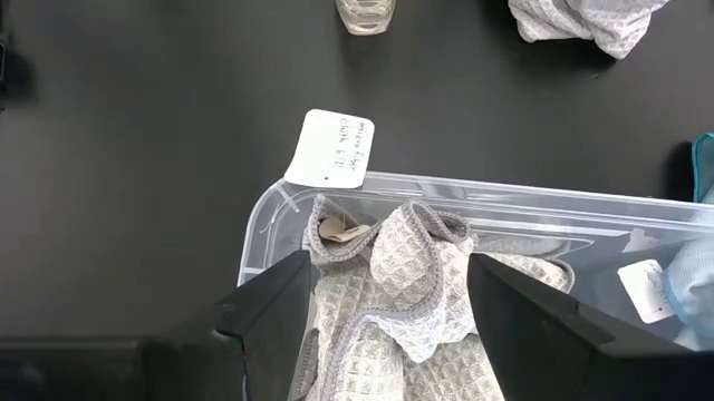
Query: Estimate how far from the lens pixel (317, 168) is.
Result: 6.5 inches.
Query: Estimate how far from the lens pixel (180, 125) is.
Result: 12.9 inches.
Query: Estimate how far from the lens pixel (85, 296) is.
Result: 11.6 inches.
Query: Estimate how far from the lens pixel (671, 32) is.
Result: 14.0 inches.
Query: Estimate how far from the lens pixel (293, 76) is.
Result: 13.3 inches.
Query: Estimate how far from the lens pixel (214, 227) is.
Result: 12.2 inches.
